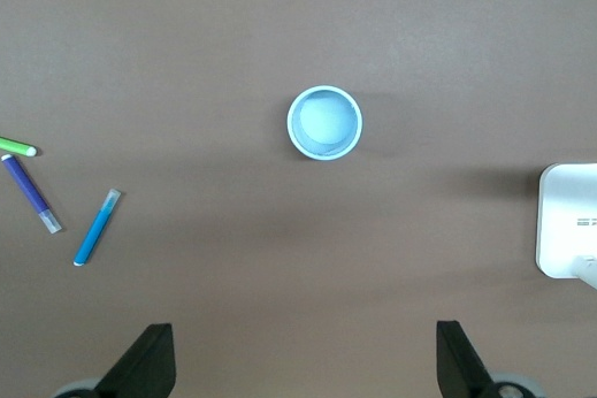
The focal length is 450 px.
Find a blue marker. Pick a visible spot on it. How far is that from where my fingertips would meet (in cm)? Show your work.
Where the fingertips would meet: pixel (305, 329), depth ~ 16.4 cm
Blue marker: pixel (14, 166), depth ~ 64.6 cm
Forward = object depth - fingertip depth = 64.6 - 16.4 = 48.2 cm
Right of the fingertips ~ -45.9 cm
Down from the fingertips ~ -6.2 cm
Straight-line distance = sqrt(forward**2 + right**2 + down**2) = sqrt(48.2**2 + (-45.9)**2 + (-6.2)**2) = 66.8 cm
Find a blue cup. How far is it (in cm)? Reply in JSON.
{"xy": [326, 119], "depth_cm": 62.2}
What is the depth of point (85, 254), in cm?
66.2
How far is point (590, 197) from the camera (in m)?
0.620
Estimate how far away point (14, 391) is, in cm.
71.8
